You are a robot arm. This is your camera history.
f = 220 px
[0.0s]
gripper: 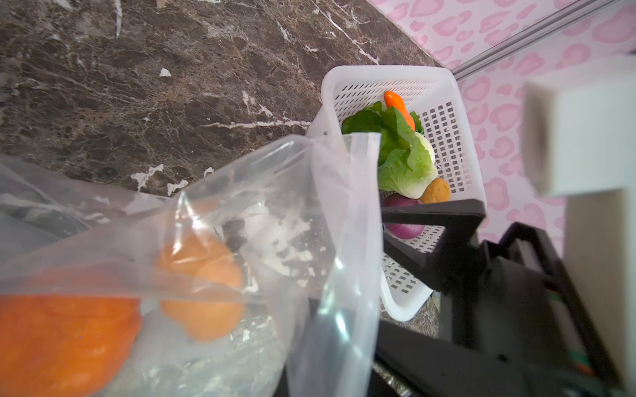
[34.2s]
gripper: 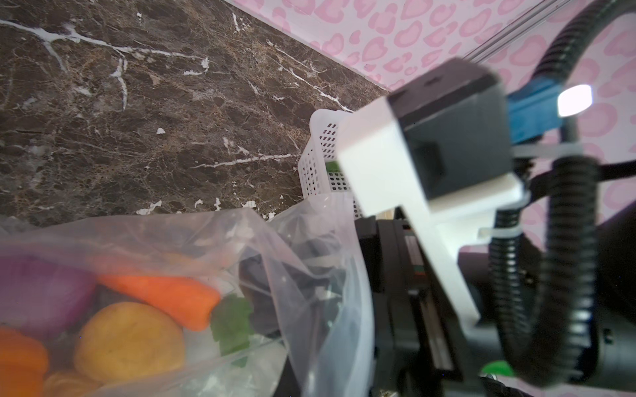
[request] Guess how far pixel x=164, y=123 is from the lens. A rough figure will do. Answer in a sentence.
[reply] Its depth is about 30 centimeters.
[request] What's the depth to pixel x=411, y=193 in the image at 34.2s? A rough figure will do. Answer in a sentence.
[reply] I'd estimate 7 centimeters.
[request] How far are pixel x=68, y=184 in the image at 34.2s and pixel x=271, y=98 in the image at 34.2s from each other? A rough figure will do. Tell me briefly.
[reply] Close to 31 centimeters.
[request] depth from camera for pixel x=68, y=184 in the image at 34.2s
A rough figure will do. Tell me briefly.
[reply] 23 centimeters.
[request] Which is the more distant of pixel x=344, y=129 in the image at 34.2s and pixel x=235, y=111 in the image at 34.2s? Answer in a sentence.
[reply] My answer is pixel x=235, y=111 in the image at 34.2s.
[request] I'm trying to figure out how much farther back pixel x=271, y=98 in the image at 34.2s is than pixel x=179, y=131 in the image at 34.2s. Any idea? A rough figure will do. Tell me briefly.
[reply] 12 centimeters, approximately.
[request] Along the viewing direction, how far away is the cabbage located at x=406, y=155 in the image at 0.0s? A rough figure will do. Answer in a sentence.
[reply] The camera is 29 centimeters from the cabbage located at x=406, y=155 in the image at 0.0s.
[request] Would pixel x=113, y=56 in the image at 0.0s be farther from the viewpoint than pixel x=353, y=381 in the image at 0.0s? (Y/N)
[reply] Y
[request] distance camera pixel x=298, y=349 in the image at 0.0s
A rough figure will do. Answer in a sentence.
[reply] I'd say 7 centimeters.
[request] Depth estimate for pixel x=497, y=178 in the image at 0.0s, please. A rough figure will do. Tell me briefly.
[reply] Estimated at 65 centimeters.
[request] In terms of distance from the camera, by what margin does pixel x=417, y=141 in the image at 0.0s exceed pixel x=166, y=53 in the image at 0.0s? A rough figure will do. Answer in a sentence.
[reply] I'd say 6 centimeters.
